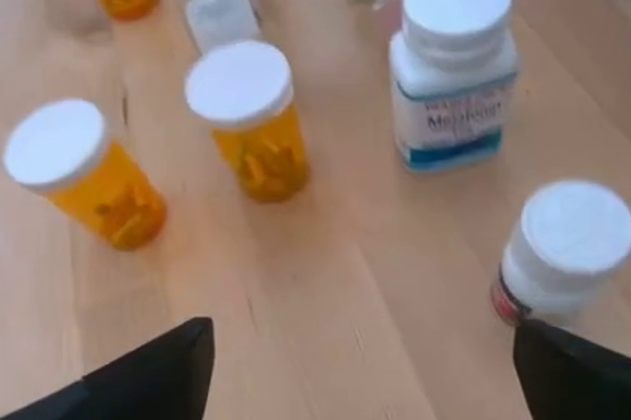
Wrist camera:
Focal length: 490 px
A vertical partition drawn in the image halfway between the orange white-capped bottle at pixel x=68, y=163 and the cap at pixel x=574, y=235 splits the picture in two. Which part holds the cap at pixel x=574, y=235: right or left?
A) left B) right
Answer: B
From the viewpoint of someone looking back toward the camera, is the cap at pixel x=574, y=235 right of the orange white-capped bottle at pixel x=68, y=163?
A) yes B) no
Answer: B
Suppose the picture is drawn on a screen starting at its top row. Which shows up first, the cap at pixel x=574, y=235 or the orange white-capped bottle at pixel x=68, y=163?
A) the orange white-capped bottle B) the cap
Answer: A
